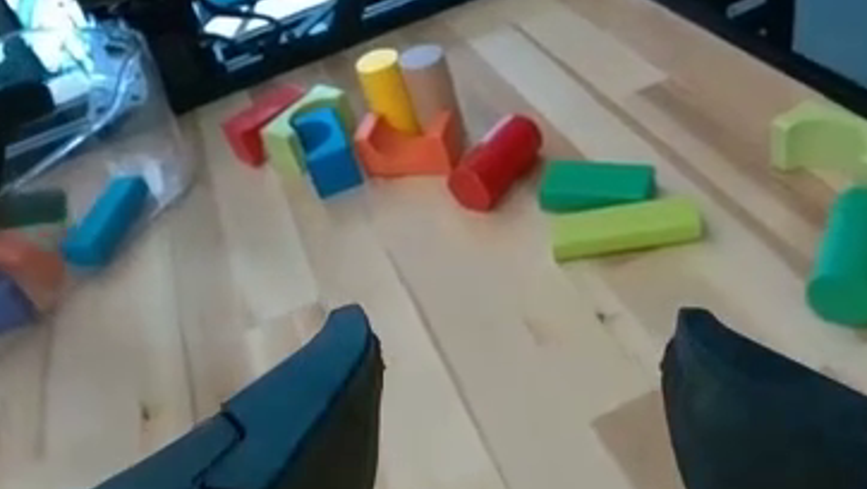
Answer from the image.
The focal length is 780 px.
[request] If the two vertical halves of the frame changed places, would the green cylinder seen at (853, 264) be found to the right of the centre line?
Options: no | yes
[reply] no
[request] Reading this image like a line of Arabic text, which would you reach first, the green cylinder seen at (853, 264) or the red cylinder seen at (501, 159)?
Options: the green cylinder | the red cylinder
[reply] the green cylinder
